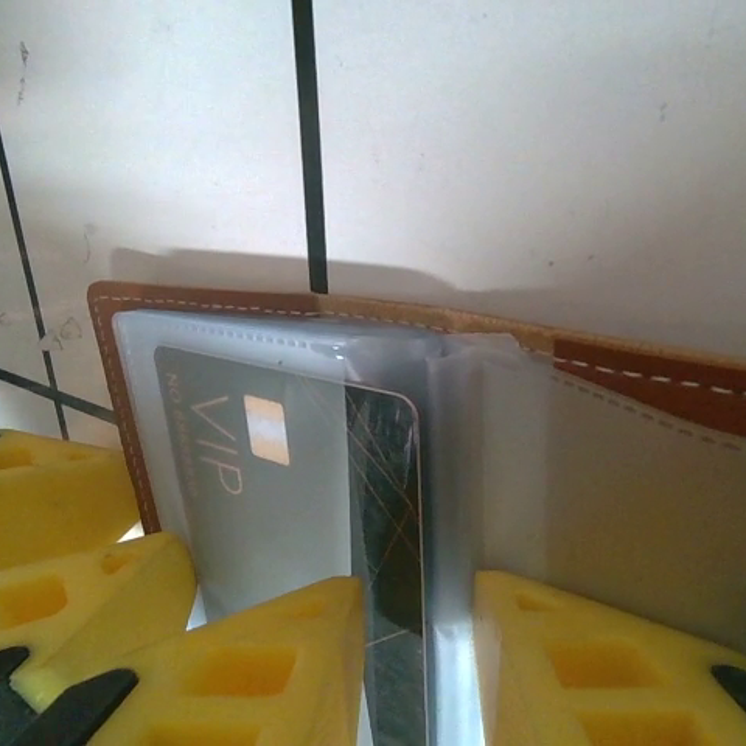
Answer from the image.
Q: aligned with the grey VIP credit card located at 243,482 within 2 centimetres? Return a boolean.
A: false
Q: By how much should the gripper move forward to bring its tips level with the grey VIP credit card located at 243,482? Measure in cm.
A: 2.3
